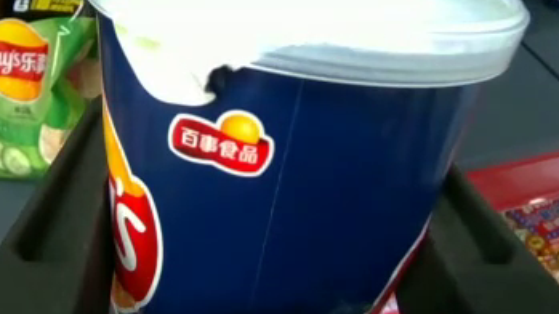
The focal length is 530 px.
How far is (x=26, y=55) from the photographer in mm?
427

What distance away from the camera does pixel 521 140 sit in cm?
44.1

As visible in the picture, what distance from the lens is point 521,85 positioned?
0.49 metres

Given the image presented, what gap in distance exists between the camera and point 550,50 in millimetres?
516

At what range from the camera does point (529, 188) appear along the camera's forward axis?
437mm

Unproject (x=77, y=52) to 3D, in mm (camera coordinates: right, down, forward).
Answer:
(-172, -90, 425)

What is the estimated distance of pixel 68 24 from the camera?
1.351 ft

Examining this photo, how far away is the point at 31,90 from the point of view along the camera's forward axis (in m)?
0.43

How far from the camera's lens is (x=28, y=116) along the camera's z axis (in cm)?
44.1

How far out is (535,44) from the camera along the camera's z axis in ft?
1.72
